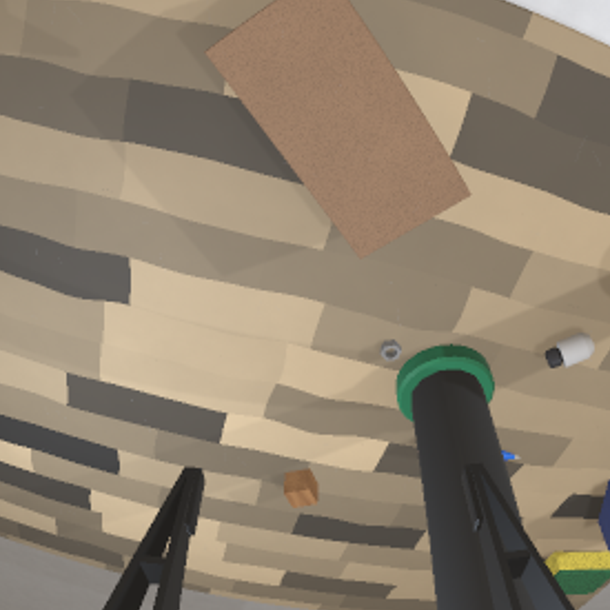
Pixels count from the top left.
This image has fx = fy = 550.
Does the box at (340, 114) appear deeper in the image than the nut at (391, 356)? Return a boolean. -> False
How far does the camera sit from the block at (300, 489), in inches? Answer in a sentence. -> The estimated depth of the block at (300, 489) from the camera is 21.9 inches.
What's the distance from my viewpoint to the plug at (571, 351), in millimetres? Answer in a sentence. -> From where the picture was taken, the plug at (571, 351) is about 447 millimetres away.
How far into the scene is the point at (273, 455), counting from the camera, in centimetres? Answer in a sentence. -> The distance between the lens and the point at (273, 455) is 56.6 centimetres.
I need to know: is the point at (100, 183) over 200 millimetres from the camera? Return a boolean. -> True
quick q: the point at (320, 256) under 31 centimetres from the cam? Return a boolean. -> False
